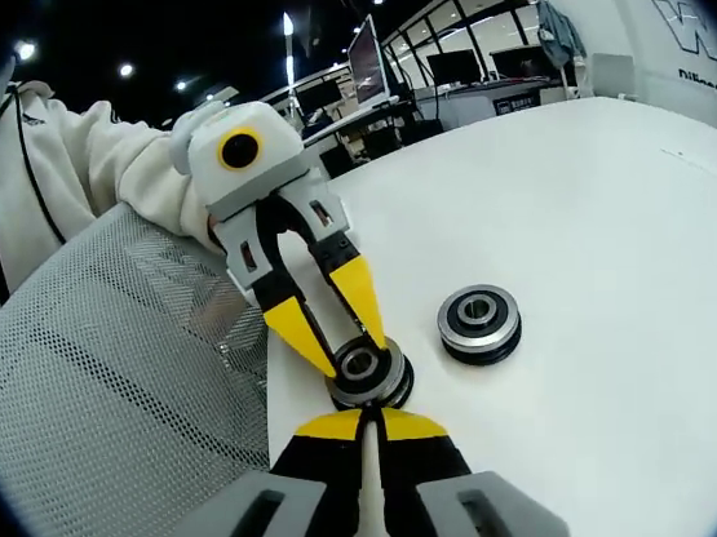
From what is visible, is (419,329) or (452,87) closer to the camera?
(419,329)

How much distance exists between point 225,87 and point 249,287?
5.002 meters

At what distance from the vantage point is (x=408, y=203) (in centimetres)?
30.9

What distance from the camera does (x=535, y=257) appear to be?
15.9 cm

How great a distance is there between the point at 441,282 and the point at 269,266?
11.2cm

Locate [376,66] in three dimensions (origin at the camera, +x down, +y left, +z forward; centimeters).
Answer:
(-50.6, -4.2, 54.8)

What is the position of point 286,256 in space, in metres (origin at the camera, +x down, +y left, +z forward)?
(-0.016, 0.089, 0.331)

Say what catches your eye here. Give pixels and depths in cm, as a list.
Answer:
- wheel (370,368): 12.5 cm

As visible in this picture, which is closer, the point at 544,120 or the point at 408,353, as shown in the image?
the point at 408,353

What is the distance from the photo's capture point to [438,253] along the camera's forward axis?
0.208 metres

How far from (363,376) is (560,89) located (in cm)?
254.2

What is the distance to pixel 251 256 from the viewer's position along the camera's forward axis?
15.8cm

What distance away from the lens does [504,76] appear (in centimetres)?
194.8

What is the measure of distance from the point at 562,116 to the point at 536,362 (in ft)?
2.070

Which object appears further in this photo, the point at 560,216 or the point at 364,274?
the point at 560,216

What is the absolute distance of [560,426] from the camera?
0.076m

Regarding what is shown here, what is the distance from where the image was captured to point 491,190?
259 millimetres

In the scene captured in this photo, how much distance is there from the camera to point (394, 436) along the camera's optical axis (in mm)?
78
